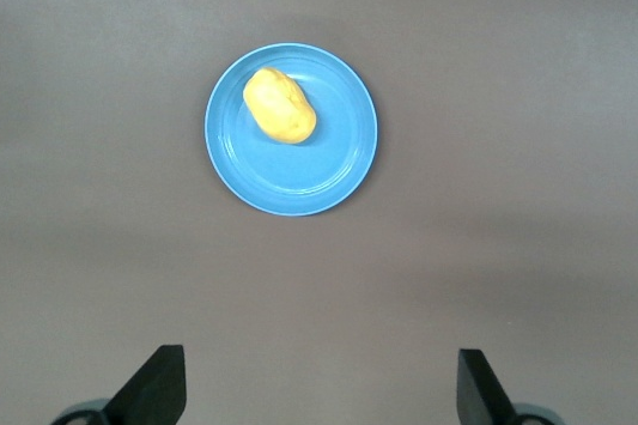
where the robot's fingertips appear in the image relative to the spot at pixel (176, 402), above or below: above
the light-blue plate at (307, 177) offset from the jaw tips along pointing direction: 40.3 cm
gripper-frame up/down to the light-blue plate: 2.6 cm up
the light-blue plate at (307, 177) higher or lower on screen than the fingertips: higher
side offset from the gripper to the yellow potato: 6.9 cm to the left
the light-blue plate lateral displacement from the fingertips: 4.5 cm to the left
